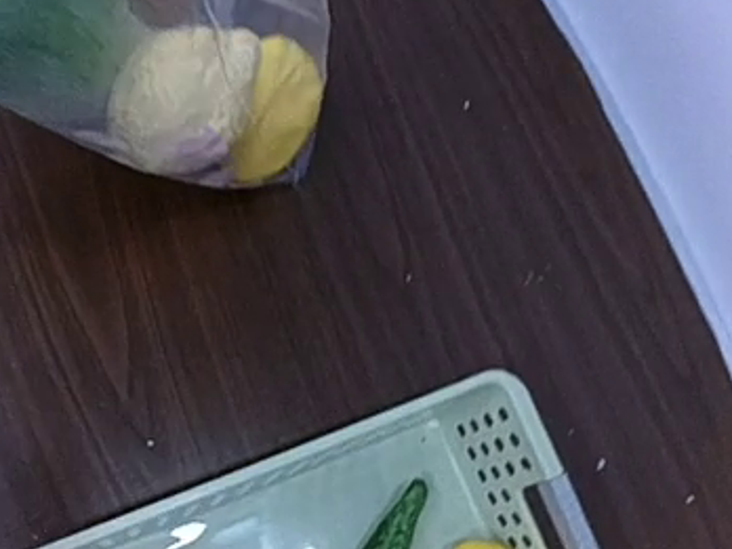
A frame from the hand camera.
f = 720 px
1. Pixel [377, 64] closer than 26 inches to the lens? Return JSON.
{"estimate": true}
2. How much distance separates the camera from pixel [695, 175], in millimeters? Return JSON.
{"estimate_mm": 550}
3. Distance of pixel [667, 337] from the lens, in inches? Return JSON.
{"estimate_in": 20.2}
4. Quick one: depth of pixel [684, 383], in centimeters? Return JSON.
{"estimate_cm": 50.2}
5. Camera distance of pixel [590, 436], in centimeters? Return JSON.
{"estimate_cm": 46.0}
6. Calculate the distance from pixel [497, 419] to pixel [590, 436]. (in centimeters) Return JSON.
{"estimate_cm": 12.3}
